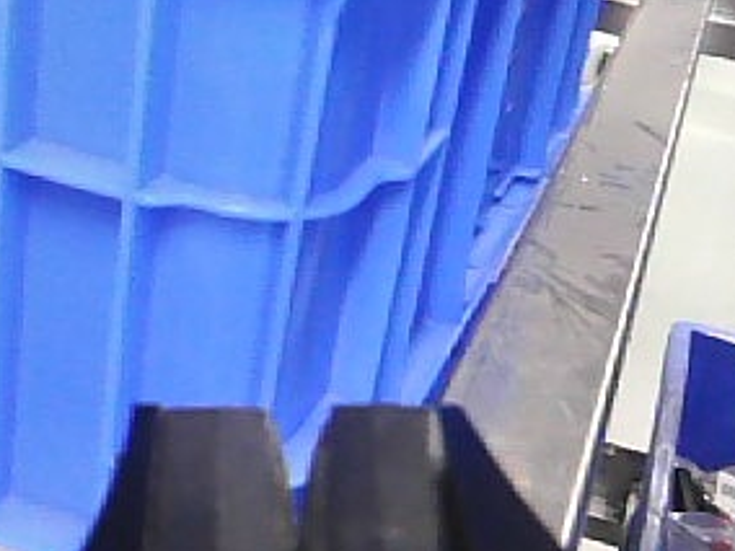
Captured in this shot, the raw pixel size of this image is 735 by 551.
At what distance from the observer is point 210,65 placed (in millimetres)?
209

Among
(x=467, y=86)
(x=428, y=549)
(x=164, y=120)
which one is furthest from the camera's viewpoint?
(x=467, y=86)

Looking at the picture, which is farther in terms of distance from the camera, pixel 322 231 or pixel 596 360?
pixel 596 360

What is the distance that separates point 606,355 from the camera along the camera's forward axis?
0.344 m

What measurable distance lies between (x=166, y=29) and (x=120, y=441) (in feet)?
0.287

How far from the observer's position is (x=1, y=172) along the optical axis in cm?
22.3

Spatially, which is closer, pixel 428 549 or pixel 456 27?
pixel 428 549

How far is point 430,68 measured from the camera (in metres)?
0.245

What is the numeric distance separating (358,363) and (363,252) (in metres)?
0.026

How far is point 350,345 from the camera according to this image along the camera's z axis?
270 millimetres

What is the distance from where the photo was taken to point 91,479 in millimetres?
258

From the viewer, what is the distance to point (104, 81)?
0.708ft

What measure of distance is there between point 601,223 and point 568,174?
4.1cm

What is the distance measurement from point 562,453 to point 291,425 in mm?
73

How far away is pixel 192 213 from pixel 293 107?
0.029 m

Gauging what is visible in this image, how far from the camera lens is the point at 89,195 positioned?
22.8 cm

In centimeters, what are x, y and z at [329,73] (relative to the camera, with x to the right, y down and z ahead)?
(-0.6, -3.3, 20.7)

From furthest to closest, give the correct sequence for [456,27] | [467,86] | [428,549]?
[467,86] → [456,27] → [428,549]

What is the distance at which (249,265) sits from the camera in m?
0.227

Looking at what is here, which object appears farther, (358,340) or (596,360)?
(596,360)

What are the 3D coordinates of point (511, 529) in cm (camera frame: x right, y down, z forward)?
(1.0, 1.8, 9.5)

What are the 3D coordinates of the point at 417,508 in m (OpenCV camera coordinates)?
(0.004, 0.017, 0.098)

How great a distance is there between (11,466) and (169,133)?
8.6cm
